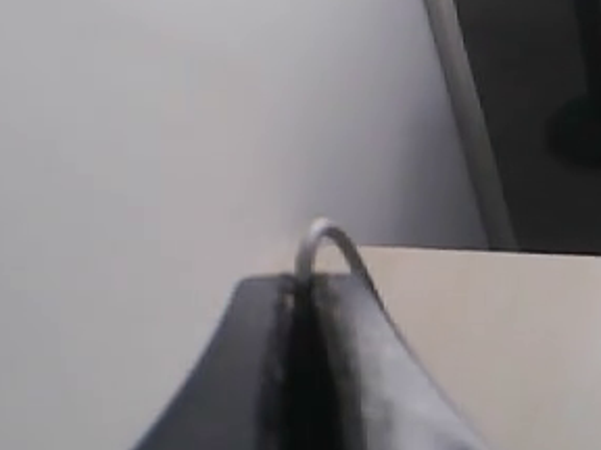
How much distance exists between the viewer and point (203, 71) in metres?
1.113

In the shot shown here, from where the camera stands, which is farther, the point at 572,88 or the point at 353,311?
the point at 572,88

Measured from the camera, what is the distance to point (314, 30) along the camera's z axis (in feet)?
4.347

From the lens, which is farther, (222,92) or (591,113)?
(591,113)

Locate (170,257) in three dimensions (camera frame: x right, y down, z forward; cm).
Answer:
(-13.5, 3.3, 107.7)

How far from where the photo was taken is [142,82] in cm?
102.5

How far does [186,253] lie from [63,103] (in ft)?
0.799

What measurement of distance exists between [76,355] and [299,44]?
1.708ft

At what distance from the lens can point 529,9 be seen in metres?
3.468

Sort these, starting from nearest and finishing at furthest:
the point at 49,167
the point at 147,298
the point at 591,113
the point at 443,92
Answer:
the point at 49,167
the point at 147,298
the point at 443,92
the point at 591,113

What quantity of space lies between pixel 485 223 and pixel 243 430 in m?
1.838

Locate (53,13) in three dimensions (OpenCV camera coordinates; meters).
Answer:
(-0.224, -0.190, 0.909)

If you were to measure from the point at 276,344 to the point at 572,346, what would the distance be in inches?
38.19

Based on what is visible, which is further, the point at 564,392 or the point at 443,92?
the point at 443,92

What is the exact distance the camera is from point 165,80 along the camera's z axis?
1055 millimetres

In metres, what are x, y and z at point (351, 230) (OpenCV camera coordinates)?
(0.071, 0.007, 1.438)

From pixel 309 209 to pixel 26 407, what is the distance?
518 millimetres

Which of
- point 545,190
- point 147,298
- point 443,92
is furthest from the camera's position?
point 545,190

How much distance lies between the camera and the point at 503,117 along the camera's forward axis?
2.945 m

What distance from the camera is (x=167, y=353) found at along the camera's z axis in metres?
1.086

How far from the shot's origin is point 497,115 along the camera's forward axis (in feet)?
9.727

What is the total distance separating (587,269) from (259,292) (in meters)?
1.049

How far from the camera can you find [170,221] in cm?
107.4
